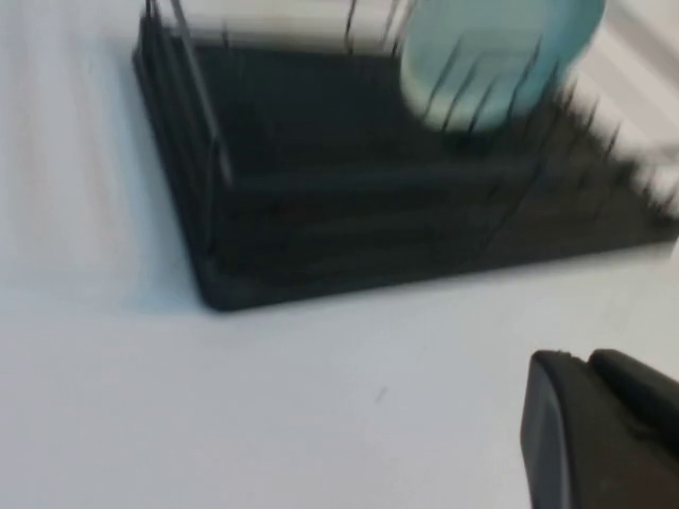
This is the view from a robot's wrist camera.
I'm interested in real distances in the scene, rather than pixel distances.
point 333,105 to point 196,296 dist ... 0.240 metres.
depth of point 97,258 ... 0.438 metres.
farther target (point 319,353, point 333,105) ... Point 333,105.
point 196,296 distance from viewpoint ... 0.433 metres.
